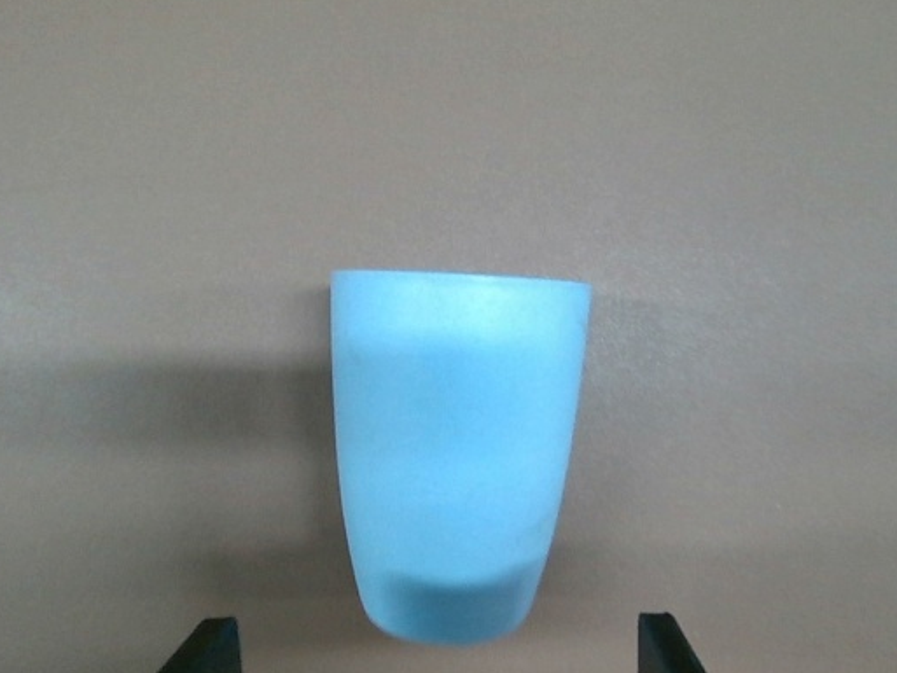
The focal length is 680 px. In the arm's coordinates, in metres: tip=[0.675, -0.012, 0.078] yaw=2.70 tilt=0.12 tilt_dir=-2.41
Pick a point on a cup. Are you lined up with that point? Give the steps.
Cup: at (458, 448)
Where the gripper would land: (441, 596)
Offset right in the image ≈ 0.005 m
Offset up in the image ≈ 0.042 m
Image right, in the arm's axes = (cos(yaw), sin(yaw)) = (cos(2.70), sin(2.70)) = (-0.904, 0.427)
Image up, in the arm's axes = (-sin(yaw), cos(yaw)) = (-0.427, -0.904)
Move = offset right · image right + offset up · image up = 0.005 · (-0.904, 0.427) + 0.042 · (-0.427, -0.904) = (-0.022, -0.036) m
New position = tip + move = (0.675, -0.012) + (-0.022, -0.036) = (0.653, -0.048) m
Length of the move = √((-0.022)² + (-0.036)²) = 0.042 m
Lined up (within 0.02 m)? 0.042 ≥ 0.02, so no
